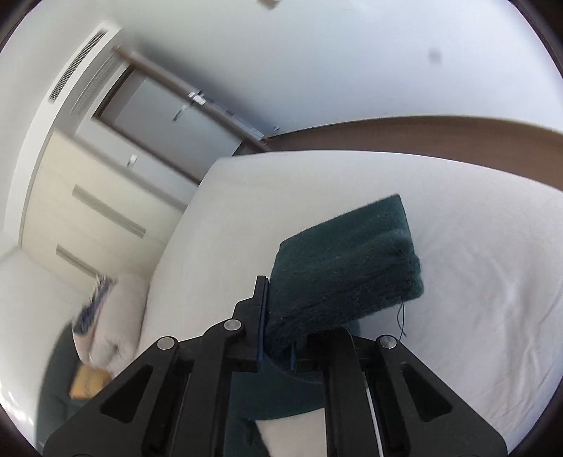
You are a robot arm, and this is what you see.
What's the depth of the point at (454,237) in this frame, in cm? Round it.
11
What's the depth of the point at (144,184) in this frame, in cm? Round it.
200
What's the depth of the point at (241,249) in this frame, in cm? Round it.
33
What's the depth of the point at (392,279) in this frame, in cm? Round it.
6
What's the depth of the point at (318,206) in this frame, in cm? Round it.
24
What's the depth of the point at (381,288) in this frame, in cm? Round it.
6
